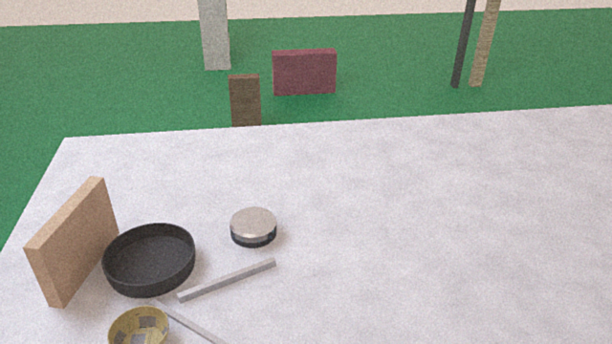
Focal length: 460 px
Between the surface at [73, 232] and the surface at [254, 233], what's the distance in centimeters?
28.5
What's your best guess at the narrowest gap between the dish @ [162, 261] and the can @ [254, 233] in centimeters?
6.7
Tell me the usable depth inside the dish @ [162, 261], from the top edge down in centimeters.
2.8
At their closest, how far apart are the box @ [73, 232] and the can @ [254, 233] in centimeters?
20.5
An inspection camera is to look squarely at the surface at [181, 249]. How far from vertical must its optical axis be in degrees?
0
